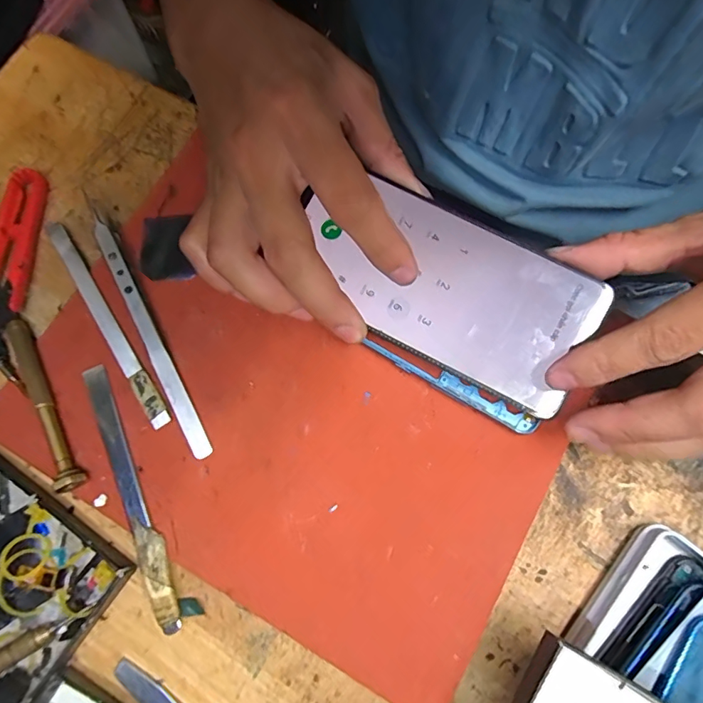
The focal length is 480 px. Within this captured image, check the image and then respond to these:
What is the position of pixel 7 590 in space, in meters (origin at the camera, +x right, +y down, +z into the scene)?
(-0.154, 0.107, 0.215)

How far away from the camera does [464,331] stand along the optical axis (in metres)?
0.228

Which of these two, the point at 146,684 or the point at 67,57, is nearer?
the point at 146,684

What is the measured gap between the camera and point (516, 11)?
23.7 centimetres

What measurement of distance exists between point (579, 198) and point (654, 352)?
16.1cm

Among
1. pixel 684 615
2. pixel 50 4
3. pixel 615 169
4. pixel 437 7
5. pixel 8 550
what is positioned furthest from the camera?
pixel 50 4

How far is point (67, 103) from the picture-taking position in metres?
0.287

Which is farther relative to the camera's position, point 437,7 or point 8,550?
point 437,7

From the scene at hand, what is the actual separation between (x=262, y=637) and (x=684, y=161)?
335 mm

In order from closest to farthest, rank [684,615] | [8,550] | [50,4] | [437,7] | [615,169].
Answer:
[684,615] → [8,550] → [437,7] → [615,169] → [50,4]

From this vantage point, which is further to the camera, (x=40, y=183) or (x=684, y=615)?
(x=40, y=183)

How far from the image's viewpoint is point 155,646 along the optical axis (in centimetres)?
21.3

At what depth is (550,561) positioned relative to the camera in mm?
220

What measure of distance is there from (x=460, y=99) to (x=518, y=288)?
0.429 ft

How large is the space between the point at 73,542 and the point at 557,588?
0.223 meters

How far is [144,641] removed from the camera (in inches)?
8.41

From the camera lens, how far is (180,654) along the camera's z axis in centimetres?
21.3

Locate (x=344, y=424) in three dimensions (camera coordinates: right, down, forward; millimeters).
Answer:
(-3, 36, 234)

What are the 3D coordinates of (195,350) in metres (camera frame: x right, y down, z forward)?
(-0.079, -0.001, 0.243)

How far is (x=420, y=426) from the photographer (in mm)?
232

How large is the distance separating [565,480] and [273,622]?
0.149m

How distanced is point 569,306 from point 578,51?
13.0cm

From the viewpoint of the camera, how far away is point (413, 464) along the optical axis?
0.747ft
